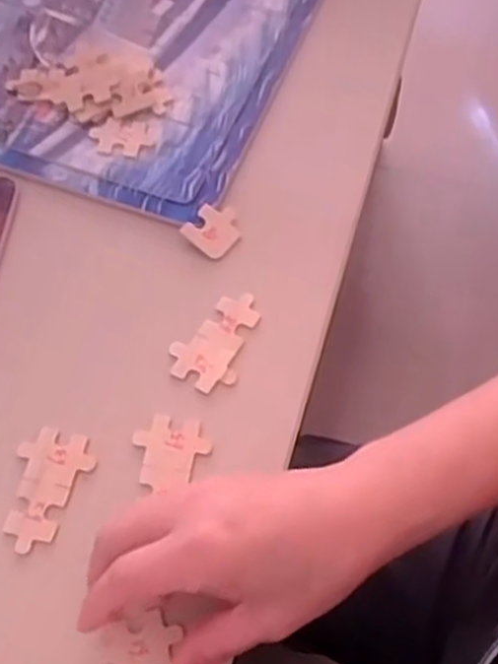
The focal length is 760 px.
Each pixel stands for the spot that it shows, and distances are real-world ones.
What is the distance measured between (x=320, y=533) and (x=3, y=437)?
0.175 meters

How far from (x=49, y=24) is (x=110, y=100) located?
0.085 meters

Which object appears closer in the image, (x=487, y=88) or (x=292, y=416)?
(x=292, y=416)

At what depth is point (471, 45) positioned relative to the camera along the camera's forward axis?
3.745 ft

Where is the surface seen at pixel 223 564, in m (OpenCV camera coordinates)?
(-0.010, 0.092, 0.295)

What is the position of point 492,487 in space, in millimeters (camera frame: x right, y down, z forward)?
(104, 67, 314)

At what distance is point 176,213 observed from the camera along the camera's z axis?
444 millimetres

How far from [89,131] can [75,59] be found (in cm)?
5.3

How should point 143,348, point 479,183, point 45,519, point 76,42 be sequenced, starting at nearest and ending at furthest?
point 45,519
point 143,348
point 76,42
point 479,183

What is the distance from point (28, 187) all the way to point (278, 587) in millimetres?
280

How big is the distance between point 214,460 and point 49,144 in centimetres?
22.0

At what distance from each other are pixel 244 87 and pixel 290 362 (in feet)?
0.604

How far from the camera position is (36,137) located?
1.544 feet

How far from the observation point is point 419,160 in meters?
1.122

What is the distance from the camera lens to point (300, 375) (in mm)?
402

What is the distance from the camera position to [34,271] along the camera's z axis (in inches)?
17.01

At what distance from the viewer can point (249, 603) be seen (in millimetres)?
307

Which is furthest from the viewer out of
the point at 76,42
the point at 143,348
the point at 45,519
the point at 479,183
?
the point at 479,183

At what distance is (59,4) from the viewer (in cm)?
52.0

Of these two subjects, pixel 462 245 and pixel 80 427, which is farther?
pixel 462 245

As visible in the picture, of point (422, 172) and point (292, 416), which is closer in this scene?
point (292, 416)

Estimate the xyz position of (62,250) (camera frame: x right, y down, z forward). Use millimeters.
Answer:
(-104, -45, 440)

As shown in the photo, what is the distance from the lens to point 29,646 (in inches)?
13.47
